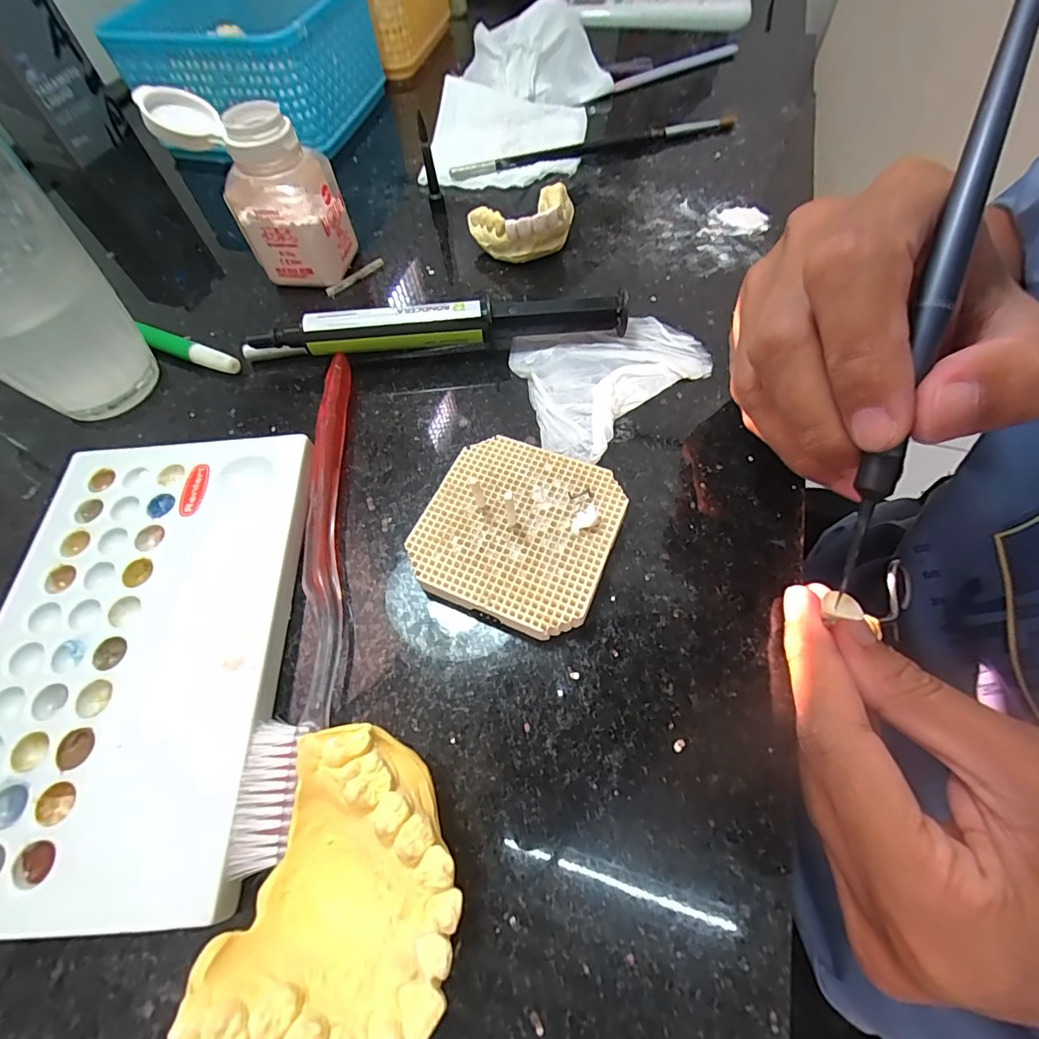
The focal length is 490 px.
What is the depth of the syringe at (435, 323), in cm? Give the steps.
Edges: (247, 338), (628, 313)
Actual size across the view: about 17.1 cm
Size in pixels = sqrt((628 - 247)^2 + (338 - 313)^2) = 382 px
Depth = focal length * actual size / size in pixels = 490 * 17.1 / 382 = 21.9 cm
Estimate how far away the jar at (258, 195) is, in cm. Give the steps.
Edges: (163, 86), (328, 288)
Actual size across the view: about 12.5 cm
Size in pixels = sqrt((328 - 163)^2 + (288 - 86)^2) = 261 px
Depth = focal length * actual size / size in pixels = 490 * 12.5 / 261 = 23.5 cm
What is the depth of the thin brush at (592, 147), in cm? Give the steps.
Edges: (450, 177), (735, 123)
Actual size across the view: about 18.3 cm
Size in pixels = sqrt((735 - 450)^2 + (177 - 123)^2) = 290 px
Depth = focal length * actual size / size in pixels = 490 * 18.3 / 290 = 30.9 cm
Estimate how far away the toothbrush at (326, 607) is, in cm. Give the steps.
Edges: (346, 356), (239, 878)
Actual size across the view: about 18.9 cm
Size in pixels = sqrt((346 - 239)^2 + (878 - 356)^2) = 533 px
Depth = focal length * actual size / size in pixels = 490 * 18.9 / 533 = 17.4 cm
